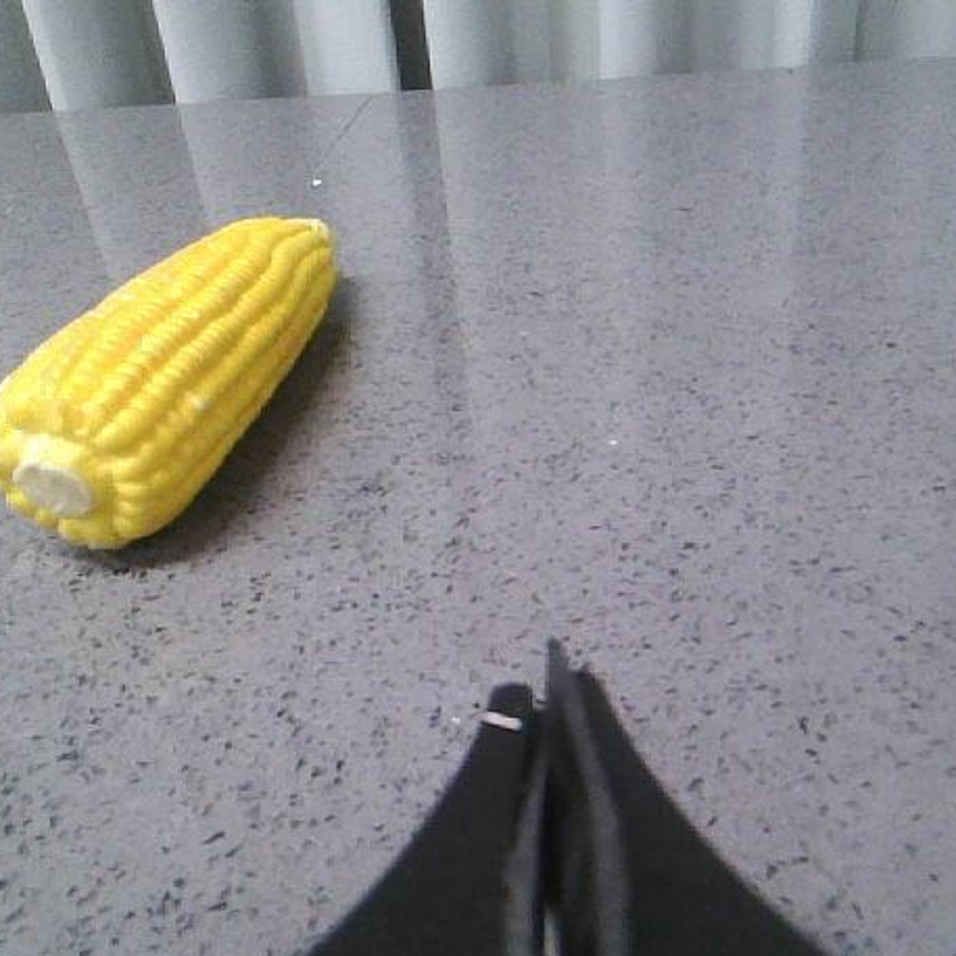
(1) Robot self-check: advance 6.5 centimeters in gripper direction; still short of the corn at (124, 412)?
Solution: yep
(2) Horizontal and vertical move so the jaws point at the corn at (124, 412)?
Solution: Lining the jaws up with the corn at (124, 412) requires a translation of 9.6 centimeters left and 0.3 centimeters up.
